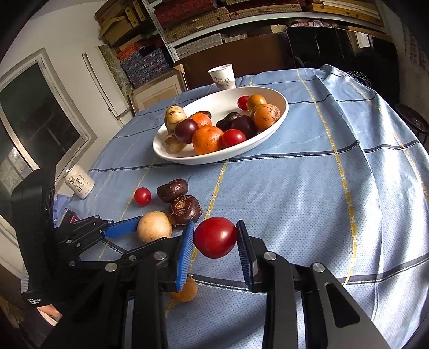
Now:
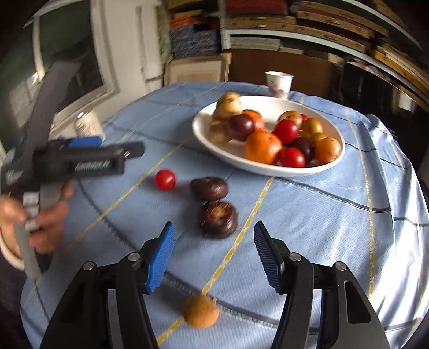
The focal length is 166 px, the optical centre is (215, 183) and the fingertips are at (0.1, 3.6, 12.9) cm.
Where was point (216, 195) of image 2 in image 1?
[175, 192]
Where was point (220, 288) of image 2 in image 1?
[198, 266]
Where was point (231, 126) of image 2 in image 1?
[177, 134]
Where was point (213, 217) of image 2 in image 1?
[177, 210]
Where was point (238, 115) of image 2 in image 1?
[180, 123]
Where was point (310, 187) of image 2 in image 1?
[263, 156]
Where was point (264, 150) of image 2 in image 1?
[205, 142]
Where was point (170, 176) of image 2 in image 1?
[144, 192]
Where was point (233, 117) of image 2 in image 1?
[177, 126]
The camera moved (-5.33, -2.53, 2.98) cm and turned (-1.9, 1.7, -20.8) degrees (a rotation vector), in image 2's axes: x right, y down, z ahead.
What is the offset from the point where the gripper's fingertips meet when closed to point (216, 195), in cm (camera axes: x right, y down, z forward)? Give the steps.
In image 1: (175, 192)
Lens distortion: small
Corrected for the turn = (175, 192) rotated by (1.9, -1.7, 20.8) degrees = (170, 171)
Parallax in x = 170 - 216 = -46 px
Pixels from centre = 170 - 215 = -45 px
Depth = (focal length * move right - pixels from centre * move ahead) / parallax = (166 * (-5.33) - (-45) * 2.98) / (-46) = (-884.78 - (-134.1)) / (-46) = -750.68 / (-46) = 16.3 cm
Right of the camera = (x - centre x) * depth / focal length = (216 - 215) * 16.3 / 166 = 0.1 cm
Down from the camera = (y - centre y) * depth / focal length = (195 - 183) * 16.3 / 166 = 1.2 cm
Offset = (right, down, depth) - fingertips = (0.1, 1.2, 16.3) - (0.1, 3.6, 12.9) = (0.0, -2.4, 3.4) cm
Is that point where the fingertips would close? no
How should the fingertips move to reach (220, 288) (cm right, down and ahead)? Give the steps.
In image 1: (198, 266)
Lens distortion: too large to triangulate
Depth by eye ≈ 12.3 cm
Right of the camera ≈ 0.4 cm
Down from the camera ≈ 9.1 cm
Offset = (right, down, depth) - fingertips = (0.4, 9.1, 12.3) - (0.1, 3.6, 12.9) = (0.3, 5.5, -0.6) cm
Is that point where the fingertips would close? no
